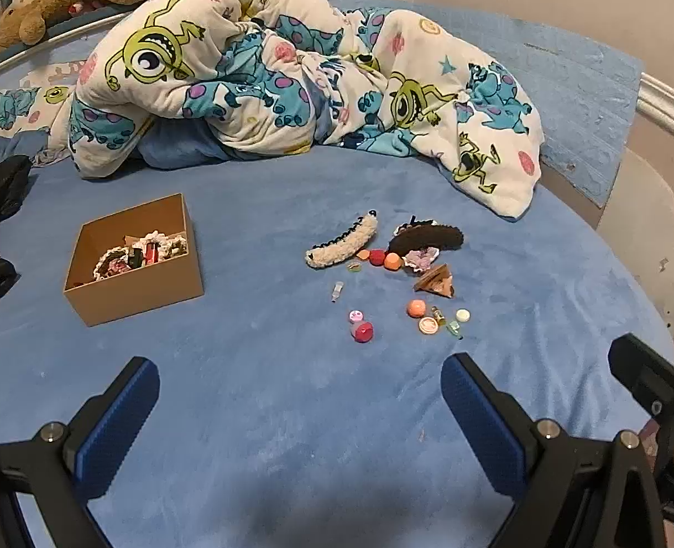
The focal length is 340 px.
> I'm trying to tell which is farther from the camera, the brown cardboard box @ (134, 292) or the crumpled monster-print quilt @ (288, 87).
The crumpled monster-print quilt
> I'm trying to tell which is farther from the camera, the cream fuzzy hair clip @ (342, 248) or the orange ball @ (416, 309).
The cream fuzzy hair clip
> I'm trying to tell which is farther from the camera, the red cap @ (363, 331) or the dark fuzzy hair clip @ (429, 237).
The dark fuzzy hair clip
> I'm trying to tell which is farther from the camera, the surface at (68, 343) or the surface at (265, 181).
The surface at (265, 181)
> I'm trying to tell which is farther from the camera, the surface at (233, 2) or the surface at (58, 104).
The surface at (58, 104)
